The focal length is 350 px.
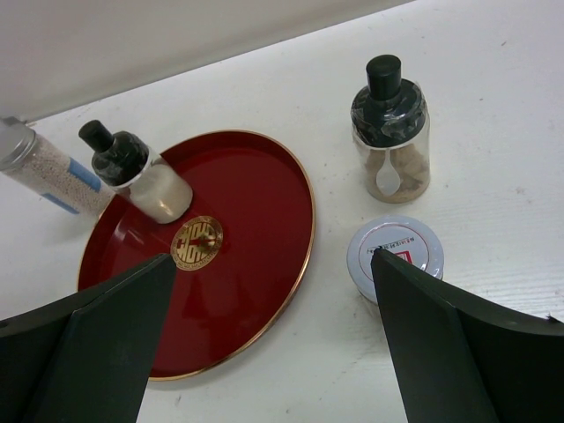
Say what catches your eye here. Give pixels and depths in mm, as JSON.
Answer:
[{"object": "blue label", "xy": [84, 174], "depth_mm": 442}, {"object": "white printed lid", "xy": [399, 233], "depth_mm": 230}]

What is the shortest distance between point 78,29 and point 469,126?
62.6cm

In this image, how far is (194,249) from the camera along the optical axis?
40.2cm

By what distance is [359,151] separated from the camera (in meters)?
0.305

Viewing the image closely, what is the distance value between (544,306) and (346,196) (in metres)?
0.193

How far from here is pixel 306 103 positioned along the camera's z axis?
1.523 feet

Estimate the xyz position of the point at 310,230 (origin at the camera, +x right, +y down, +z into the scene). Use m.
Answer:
(0.027, 0.016, 0.350)

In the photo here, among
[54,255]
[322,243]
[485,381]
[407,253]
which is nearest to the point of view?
[485,381]

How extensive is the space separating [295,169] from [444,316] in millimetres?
322

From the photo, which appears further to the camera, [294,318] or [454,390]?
[294,318]

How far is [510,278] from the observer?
10.97 inches

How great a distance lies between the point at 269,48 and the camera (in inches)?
22.00

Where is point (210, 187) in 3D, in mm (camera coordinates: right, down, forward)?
(-94, -35, 444)

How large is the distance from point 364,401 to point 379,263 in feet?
0.616

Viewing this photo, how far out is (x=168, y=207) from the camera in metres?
0.413

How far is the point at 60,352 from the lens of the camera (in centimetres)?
7.5

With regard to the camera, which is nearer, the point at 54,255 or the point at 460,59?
the point at 460,59

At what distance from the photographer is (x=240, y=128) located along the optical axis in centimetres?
48.6
